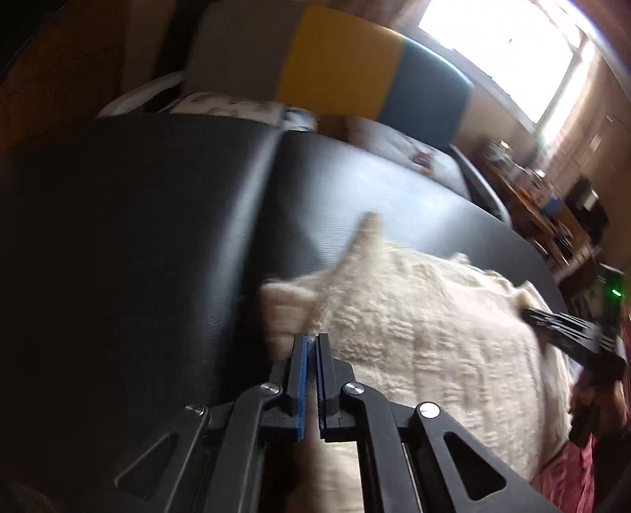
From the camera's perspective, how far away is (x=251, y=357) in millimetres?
136

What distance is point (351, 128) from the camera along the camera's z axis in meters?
0.680

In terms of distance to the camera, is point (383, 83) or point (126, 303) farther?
point (383, 83)

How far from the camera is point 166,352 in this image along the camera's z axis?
119 mm

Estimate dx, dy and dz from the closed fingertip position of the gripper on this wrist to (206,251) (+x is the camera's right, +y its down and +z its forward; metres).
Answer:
(-0.075, -0.052, 0.035)

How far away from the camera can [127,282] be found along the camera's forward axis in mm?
131

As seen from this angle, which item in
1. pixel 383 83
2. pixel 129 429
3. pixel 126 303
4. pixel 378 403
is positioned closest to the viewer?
pixel 378 403

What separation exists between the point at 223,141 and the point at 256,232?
15.9 cm

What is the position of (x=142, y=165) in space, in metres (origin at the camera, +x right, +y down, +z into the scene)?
(-0.178, -0.117, 0.194)

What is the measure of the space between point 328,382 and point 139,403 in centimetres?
10.8

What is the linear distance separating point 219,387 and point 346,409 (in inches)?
3.29

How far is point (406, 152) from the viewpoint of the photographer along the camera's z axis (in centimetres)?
65.5

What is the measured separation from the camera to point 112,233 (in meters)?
0.145

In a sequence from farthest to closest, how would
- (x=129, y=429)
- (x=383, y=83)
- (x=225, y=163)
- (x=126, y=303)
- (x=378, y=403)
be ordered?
(x=383, y=83) > (x=225, y=163) > (x=126, y=303) > (x=129, y=429) > (x=378, y=403)

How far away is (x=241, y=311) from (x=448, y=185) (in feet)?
2.708

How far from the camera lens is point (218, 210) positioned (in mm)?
190

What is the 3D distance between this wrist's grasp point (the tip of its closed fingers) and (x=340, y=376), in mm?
48

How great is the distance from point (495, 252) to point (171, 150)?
19.77 inches

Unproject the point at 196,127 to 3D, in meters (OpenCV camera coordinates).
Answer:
(-0.154, -0.202, 0.260)

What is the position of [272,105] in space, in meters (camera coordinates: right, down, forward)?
(-0.103, -0.471, 0.553)

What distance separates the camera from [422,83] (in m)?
0.633

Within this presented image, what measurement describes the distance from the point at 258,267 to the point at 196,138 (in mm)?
208

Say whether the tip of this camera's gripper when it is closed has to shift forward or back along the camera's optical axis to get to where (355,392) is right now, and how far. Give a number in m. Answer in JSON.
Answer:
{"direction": "back", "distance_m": 0.060}

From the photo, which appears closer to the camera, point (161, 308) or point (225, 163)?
point (161, 308)

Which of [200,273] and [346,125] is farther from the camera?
[346,125]

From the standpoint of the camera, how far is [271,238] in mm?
192

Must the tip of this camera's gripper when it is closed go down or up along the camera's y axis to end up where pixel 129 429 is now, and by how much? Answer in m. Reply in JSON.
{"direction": "down", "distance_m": 0.050}
